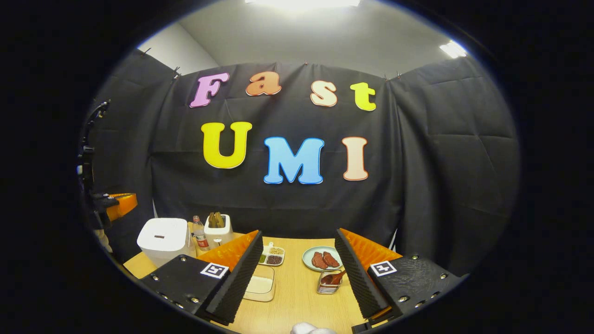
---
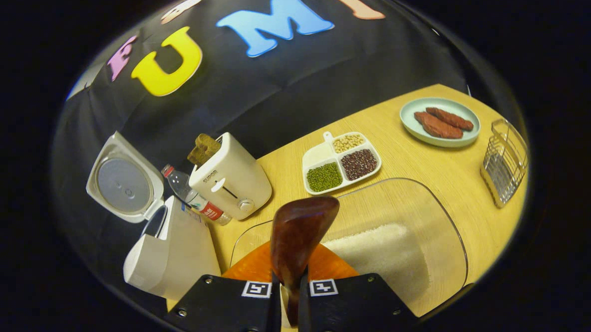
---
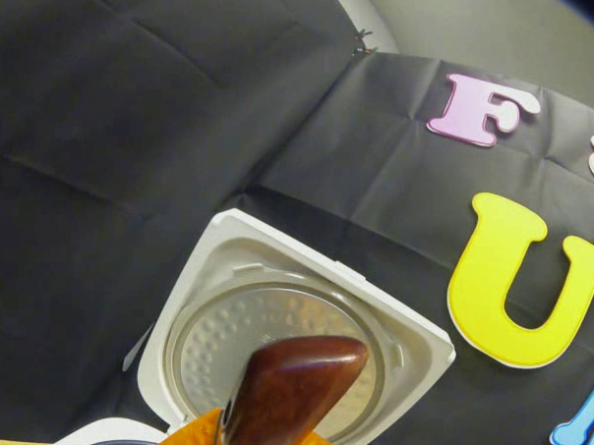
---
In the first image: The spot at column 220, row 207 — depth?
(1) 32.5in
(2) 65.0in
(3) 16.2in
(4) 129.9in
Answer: (1) 32.5in
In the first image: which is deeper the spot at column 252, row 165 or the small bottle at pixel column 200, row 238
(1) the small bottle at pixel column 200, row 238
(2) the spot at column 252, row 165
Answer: (2) the spot at column 252, row 165
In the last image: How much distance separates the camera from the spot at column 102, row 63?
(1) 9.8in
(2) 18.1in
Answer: (2) 18.1in
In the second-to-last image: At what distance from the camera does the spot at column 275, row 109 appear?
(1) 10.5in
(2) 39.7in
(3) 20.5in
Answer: (3) 20.5in
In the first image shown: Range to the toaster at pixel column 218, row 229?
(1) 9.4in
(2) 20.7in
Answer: (2) 20.7in
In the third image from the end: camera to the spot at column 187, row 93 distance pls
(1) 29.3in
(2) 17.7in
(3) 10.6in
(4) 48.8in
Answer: (1) 29.3in
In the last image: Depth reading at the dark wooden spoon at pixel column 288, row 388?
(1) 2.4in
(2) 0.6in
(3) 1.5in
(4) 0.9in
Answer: (1) 2.4in
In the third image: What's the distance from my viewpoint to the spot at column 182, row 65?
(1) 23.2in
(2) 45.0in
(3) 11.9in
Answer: (1) 23.2in
